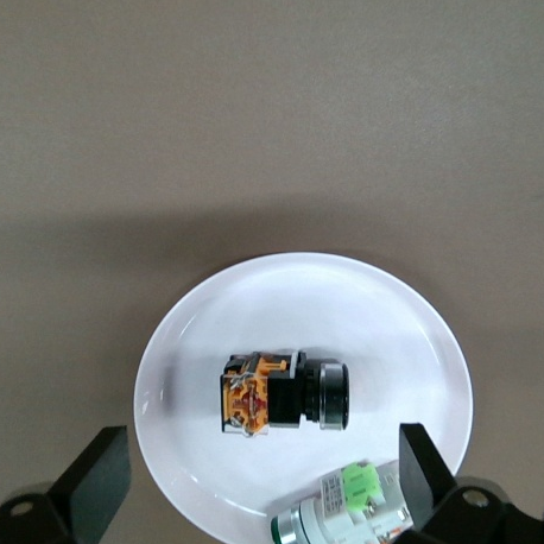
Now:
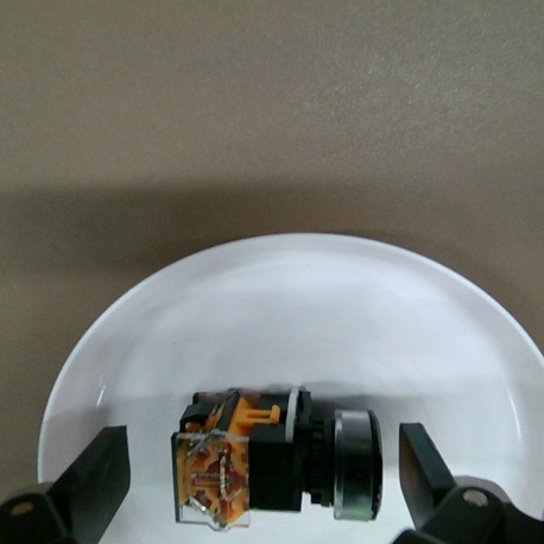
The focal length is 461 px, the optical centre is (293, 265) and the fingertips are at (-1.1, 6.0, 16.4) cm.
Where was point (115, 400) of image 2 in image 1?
[181, 360]
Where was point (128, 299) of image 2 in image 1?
[192, 294]
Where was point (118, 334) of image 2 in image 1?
[182, 317]
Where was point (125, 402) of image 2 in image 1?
[187, 360]
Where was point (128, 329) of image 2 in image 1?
[189, 314]
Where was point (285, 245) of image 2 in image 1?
[288, 259]
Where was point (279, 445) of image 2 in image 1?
[286, 380]
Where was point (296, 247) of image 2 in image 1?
[295, 260]
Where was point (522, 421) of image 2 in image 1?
[441, 364]
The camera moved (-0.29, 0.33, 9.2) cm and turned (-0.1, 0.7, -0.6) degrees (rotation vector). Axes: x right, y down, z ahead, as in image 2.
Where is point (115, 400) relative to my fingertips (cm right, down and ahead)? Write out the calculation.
Same point in image 1: (181, 360)
Lens distortion: small
Corrected for the turn = (181, 360) rotated by (0.1, -0.7, 0.6) degrees = (174, 358)
Parallax in x = 174 - 115 = 59 px
Pixels from centre = 174 - 293 = -119 px
Depth = (focal length * move right - pixels from centre * move ahead) / parallax = (461 * (-0.29) - (-119) * 9.2) / 59 = (-133.69 - (-1094.8)) / 59 = 961.11 / 59 = 16.3 cm
Right of the camera = (x - centre x) * depth / focal length = (115 - 293) * 16.3 / 461 = -6.3 cm
Down from the camera = (y - centre y) * depth / focal length = (400 - 265) * 16.3 / 461 = 4.8 cm
From the fingertips = (right, down, depth) - fingertips = (-6.3, 4.8, 16.3) - (-1.1, 6.0, 16.4) = (-5.2, -1.2, -0.1) cm
Between the fingers? no
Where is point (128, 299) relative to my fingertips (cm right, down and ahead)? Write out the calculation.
Same point in image 1: (192, 294)
Lens distortion: small
Corrected for the turn = (192, 294) rotated by (0.1, -0.7, 0.6) degrees = (186, 292)
Parallax in x = 186 - 128 = 58 px
Pixels from centre = 186 - 293 = -107 px
Depth = (focal length * move right - pixels from centre * move ahead) / parallax = (461 * (-0.29) - (-107) * 9.2) / 58 = (-133.69 - (-984.4)) / 58 = 850.71 / 58 = 14.7 cm
Right of the camera = (x - centre x) * depth / focal length = (128 - 293) * 14.7 / 461 = -5.3 cm
Down from the camera = (y - centre y) * depth / focal length = (299 - 265) * 14.7 / 461 = 1.1 cm
From the fingertips = (right, down, depth) - fingertips = (-5.3, 1.1, 14.7) - (-1.1, 6.0, 16.4) = (-4.2, -4.9, -1.7) cm
Between the fingers? no
